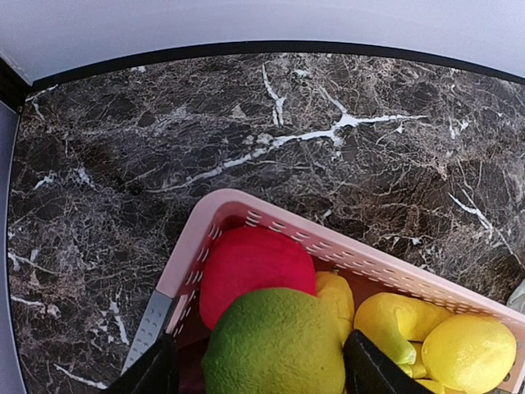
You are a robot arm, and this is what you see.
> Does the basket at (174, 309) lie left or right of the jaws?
left
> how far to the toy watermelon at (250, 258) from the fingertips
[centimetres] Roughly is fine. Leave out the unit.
6
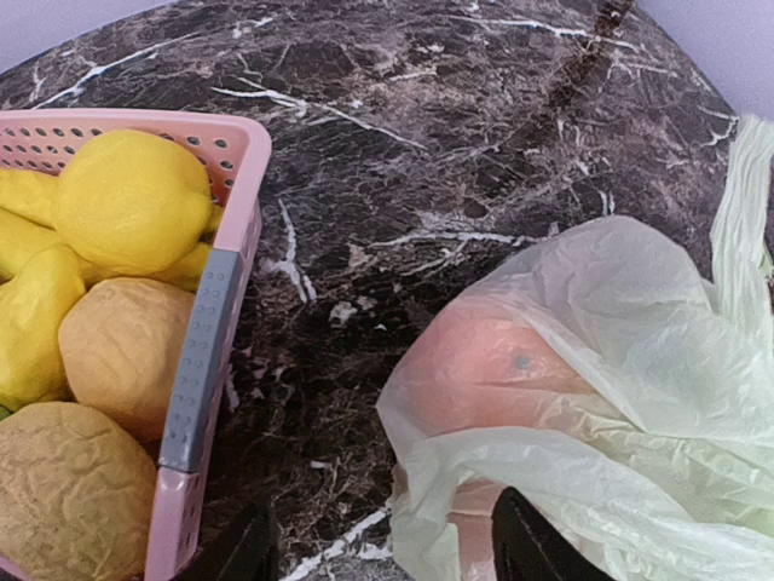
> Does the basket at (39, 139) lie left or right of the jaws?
left
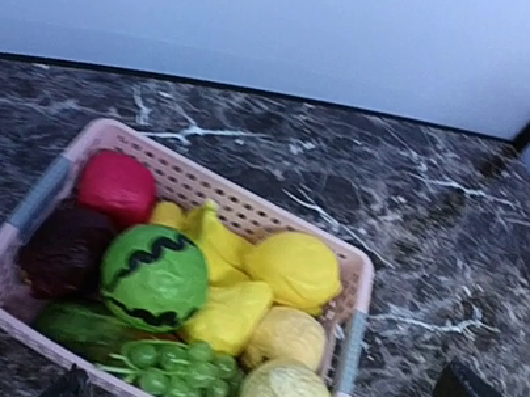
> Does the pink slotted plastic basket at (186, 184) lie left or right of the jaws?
left
